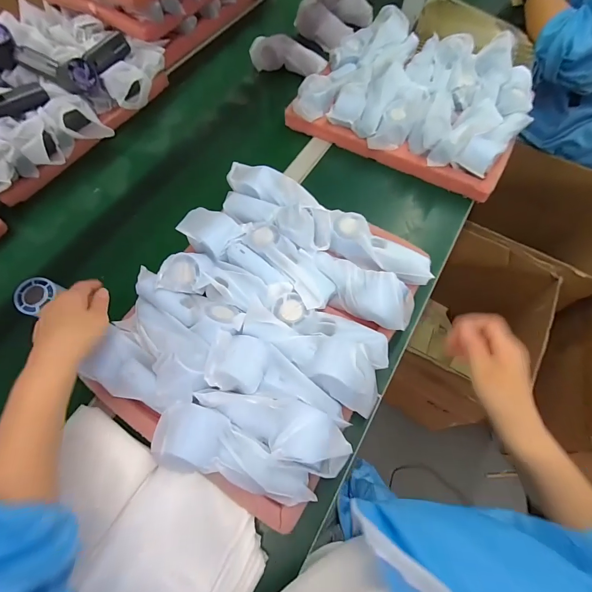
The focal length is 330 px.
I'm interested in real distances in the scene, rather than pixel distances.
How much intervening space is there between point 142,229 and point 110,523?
0.442m

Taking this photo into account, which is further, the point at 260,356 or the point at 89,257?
the point at 89,257

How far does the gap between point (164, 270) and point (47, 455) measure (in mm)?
237

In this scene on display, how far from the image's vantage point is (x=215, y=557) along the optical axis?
34.9cm

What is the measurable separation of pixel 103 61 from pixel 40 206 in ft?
1.036

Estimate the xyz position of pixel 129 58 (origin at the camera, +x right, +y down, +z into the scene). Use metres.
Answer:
(-0.349, -0.497, 0.693)

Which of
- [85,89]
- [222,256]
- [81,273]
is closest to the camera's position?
[222,256]

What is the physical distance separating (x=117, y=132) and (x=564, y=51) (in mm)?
1002

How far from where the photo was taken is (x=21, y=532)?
0.238 metres

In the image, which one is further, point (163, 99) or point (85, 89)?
point (163, 99)

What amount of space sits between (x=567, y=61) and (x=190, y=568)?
114.1 centimetres

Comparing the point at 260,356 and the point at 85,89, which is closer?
the point at 260,356

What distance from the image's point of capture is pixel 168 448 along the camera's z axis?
13.96 inches

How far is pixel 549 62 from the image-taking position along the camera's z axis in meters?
0.775

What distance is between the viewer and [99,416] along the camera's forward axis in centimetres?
41.1

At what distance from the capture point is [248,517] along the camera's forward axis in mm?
372

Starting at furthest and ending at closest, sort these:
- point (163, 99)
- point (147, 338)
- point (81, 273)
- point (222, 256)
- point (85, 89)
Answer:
point (163, 99), point (85, 89), point (81, 273), point (222, 256), point (147, 338)

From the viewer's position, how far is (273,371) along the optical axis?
1.314 feet

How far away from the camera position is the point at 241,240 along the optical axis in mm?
482

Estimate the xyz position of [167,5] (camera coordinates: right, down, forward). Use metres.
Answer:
(-0.280, -0.637, 0.725)

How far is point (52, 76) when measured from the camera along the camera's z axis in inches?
25.57

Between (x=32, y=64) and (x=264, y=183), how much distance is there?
543mm

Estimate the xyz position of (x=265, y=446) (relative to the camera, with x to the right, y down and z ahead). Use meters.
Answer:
(-0.035, 0.168, 0.371)
